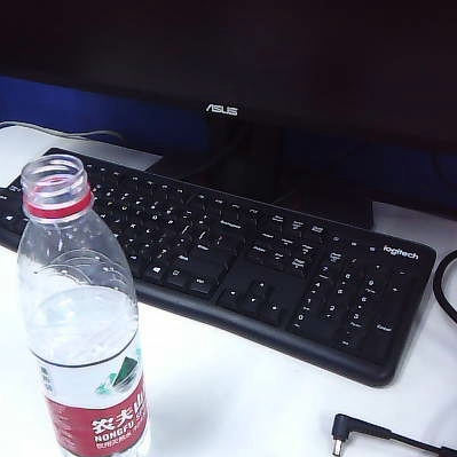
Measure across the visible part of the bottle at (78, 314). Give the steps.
Actual size ≈ 5.8 cm
Endpoints: (25, 322), (136, 306)
Size in the image = √((136 - 25)² + (322 - 306)²) = 112 px
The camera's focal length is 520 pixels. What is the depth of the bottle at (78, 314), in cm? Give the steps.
Distance from the camera = focal length × actual size / size in the image = 520 × 5.8 / 112 = 26.9 cm
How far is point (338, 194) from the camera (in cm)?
57.5
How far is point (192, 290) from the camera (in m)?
0.462
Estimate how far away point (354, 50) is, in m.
0.375
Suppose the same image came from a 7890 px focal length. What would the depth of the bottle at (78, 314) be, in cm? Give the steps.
Distance from the camera = focal length × actual size / size in the image = 7890 × 5.8 / 112 = 408.6 cm
